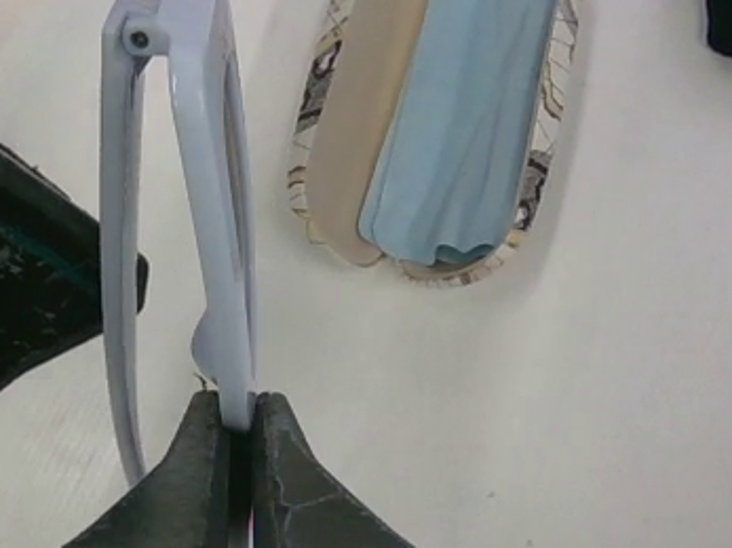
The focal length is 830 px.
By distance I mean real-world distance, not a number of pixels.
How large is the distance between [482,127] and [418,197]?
3.4 centimetres

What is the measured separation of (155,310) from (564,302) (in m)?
0.157

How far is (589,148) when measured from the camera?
0.350m

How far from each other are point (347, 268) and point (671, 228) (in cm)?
12.8

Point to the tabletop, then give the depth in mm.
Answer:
(678, 441), 312 mm

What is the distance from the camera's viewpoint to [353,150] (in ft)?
1.029

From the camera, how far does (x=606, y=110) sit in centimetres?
35.7

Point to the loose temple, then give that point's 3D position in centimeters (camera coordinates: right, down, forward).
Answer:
(123, 228), at (-3.7, -0.7, 12.2)

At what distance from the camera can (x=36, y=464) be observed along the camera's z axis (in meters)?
0.289

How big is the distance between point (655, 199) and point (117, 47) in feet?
0.936

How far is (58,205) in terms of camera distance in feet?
0.374

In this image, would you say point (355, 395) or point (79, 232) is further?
point (355, 395)

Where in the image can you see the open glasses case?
(340,123)

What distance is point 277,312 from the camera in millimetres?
317

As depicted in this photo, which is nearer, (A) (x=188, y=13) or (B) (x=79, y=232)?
(A) (x=188, y=13)

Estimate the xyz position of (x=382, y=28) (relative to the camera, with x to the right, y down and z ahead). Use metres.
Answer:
(0.006, -0.095, 0.327)

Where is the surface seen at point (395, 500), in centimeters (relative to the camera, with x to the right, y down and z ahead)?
(1.0, 8.2, 29.6)

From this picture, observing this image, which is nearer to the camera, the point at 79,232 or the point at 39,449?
the point at 79,232

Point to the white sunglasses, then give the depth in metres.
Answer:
[216, 165], 0.096 metres

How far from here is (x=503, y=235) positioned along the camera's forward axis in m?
0.281

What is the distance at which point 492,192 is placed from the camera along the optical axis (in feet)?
0.978
